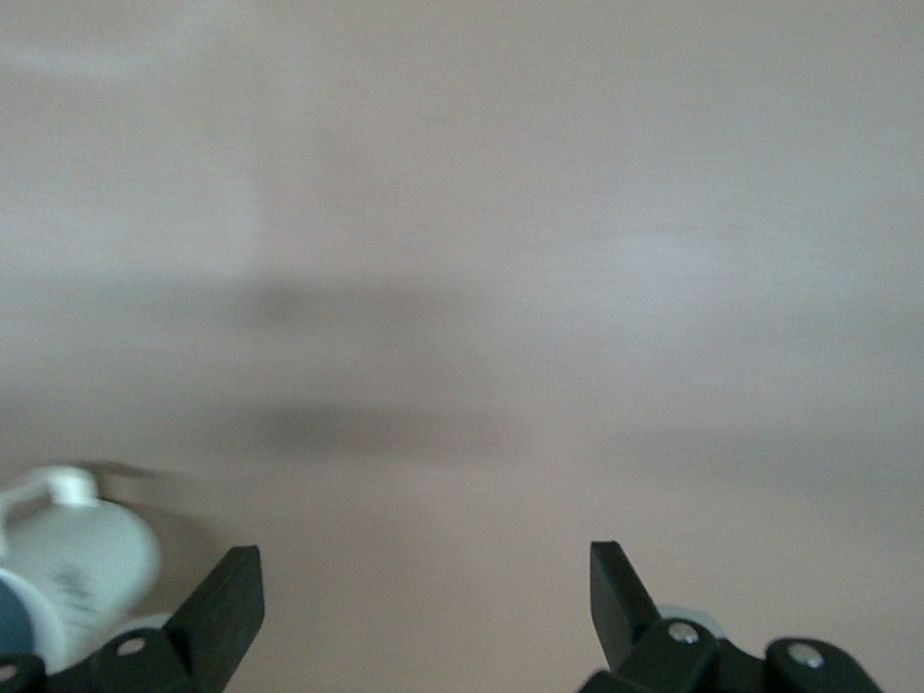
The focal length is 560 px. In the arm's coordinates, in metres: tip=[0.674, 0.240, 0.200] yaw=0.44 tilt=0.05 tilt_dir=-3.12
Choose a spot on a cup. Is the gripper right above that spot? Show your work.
Cup: pixel (81, 559)
Where the gripper would land: (459, 410)
Offset right in the image ~ -0.210 m
Offset up in the image ~ -0.070 m
Image right, in the arm's axes = (cos(yaw), sin(yaw)) = (cos(0.44), sin(0.44)) = (0.905, 0.426)
Image up, in the arm's axes = (-sin(yaw), cos(yaw)) = (-0.426, 0.905)
Move = offset right * image right + offset up * image up = -0.210 * (0.905, 0.426) + (-0.070) * (-0.426, 0.905) = (-0.160, -0.153) m
New position = tip + move = (0.674, 0.240) + (-0.160, -0.153) = (0.514, 0.087) m
Distance to move = sqrt((-0.160)**2 + (-0.153)**2) = 0.221 m
Lined up (within 0.02 m)? 0.221 >= 0.02, so no
